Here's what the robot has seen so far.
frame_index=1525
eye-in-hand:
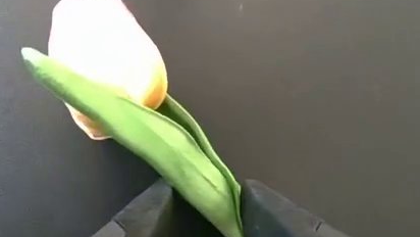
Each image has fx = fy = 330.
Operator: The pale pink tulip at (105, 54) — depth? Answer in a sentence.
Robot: The scene depth at the pale pink tulip at (105, 54) is 9.0 centimetres.
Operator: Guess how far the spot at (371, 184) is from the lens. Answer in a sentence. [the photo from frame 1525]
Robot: From the lens, the spot at (371, 184) is about 14.0 centimetres away.
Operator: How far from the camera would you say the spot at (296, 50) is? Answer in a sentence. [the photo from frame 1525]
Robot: The distance between the lens and the spot at (296, 50) is 15.0 centimetres.
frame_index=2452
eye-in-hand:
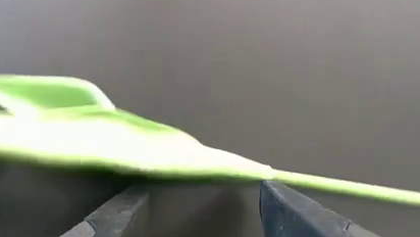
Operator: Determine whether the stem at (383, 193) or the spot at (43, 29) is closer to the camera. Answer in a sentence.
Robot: In the comparison between the stem at (383, 193) and the spot at (43, 29), the closer to the camera is the spot at (43, 29).
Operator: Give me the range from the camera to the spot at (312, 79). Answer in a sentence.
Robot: Relative to the camera, the spot at (312, 79) sits at a depth of 15.0 centimetres.
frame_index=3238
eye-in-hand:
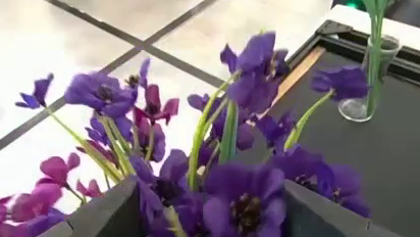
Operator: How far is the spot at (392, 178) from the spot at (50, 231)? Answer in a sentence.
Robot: A string stretched from the spot at (392, 178) to the spot at (50, 231) would measure 56.0 centimetres.
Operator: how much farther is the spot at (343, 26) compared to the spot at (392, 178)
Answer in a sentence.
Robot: With the spot at (392, 178) set to zero depth, the spot at (343, 26) sits at 25.9 centimetres.
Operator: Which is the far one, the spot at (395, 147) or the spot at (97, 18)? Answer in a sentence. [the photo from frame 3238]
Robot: Of the spot at (395, 147) and the spot at (97, 18), the more distant from the viewpoint is the spot at (97, 18).
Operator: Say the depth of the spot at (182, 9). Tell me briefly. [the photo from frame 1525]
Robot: The spot at (182, 9) sits 14.8 centimetres from the camera.
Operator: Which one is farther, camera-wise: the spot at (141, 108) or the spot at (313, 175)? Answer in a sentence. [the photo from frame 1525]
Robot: Checking the spot at (141, 108) against the spot at (313, 175), the farther from the camera turns out to be the spot at (313, 175).
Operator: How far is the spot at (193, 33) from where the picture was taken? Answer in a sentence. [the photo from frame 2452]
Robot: The distance from the camera to the spot at (193, 33) is 13.8 centimetres.
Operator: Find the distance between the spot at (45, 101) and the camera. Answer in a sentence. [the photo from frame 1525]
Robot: Looking through the camera, the spot at (45, 101) is about 12.8 centimetres away.
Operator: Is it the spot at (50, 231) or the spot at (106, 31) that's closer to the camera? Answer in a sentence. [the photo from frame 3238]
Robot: Out of the spot at (50, 231) and the spot at (106, 31), closest to the camera is the spot at (50, 231).
